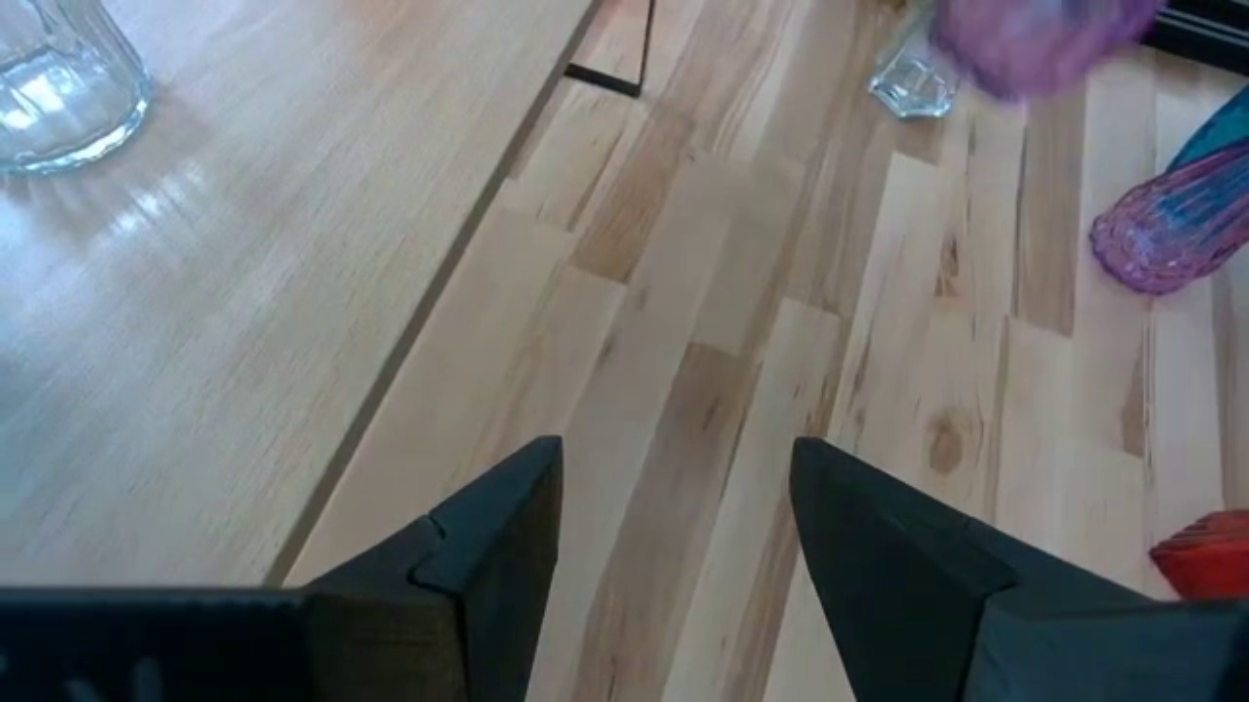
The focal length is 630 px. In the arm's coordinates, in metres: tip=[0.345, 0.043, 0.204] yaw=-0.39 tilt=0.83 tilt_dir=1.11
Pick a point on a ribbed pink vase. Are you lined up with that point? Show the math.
Ribbed pink vase: pixel (1173, 231)
Spot straight below the gripper: (618, 605)
Offset right in the image: about 0.333 m
Offset up in the image: about 0.207 m
Image right, in the arm's axes = (cos(yaw), sin(yaw)) = (cos(-0.39), sin(-0.39)) = (0.925, -0.380)
Image up, in the arm's axes = (-sin(yaw), cos(yaw)) = (0.380, 0.925)
Move = offset right * image right + offset up * image up = 0.333 * (0.925, -0.380) + 0.207 * (0.380, 0.925) = (0.387, 0.065) m
Goal = tip + move = (0.345, 0.043) + (0.387, 0.065) = (0.732, 0.108) m
Distance to move = sqrt(0.387^2 + 0.065^2) = 0.392 m
Lined up (within 0.02 m)? 0.392 >= 0.02, so no
